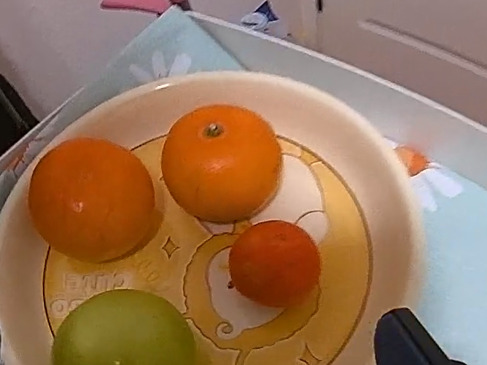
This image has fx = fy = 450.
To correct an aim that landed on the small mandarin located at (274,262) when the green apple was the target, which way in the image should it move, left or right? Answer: left
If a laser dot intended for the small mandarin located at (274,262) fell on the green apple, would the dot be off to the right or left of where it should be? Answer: left
